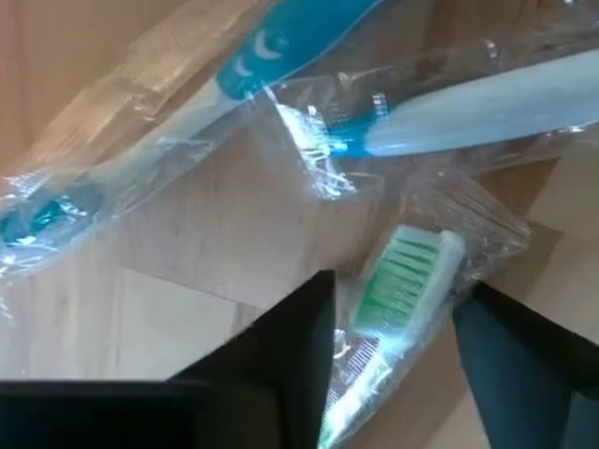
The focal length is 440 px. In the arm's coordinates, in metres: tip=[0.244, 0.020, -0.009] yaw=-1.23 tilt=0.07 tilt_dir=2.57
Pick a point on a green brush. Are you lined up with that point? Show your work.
Green brush: pixel (395, 295)
Spot straight below the gripper: (398, 300)
Offset right in the picture ≈ -0.001 m
Offset up in the picture ≈ 0.009 m
Picture right, in the arm's axes = (cos(yaw), sin(yaw)) = (cos(-1.23), sin(-1.23)) = (0.334, -0.942)
Picture up, in the arm's axes = (-sin(yaw), cos(yaw)) = (0.942, 0.334)
Move = offset right × picture right + offset up × picture up = -0.001 × (0.334, -0.942) + 0.009 × (0.942, 0.334) = (0.008, 0.004) m
Target = tip + move = (0.244, 0.020) + (0.008, 0.004) = (0.252, 0.024) m
Distance to move = √(0.008² + 0.004²) = 0.009 m
Lined up (within 0.02 m)? 0.009 < 0.02, so yes
